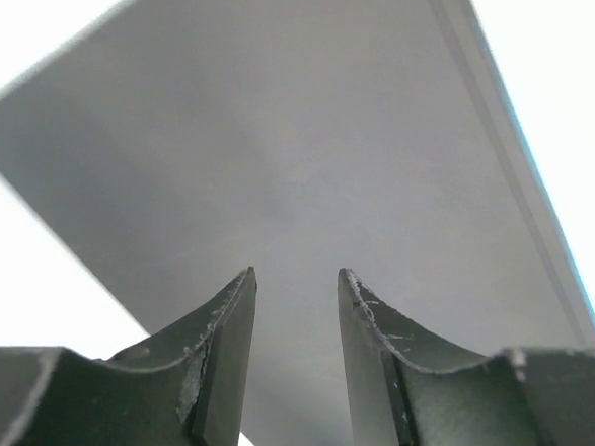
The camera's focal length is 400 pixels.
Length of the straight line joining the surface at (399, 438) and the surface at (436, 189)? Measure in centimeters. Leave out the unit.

22.0

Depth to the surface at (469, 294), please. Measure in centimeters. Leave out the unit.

29.1

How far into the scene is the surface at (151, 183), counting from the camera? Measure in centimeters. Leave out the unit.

23.9

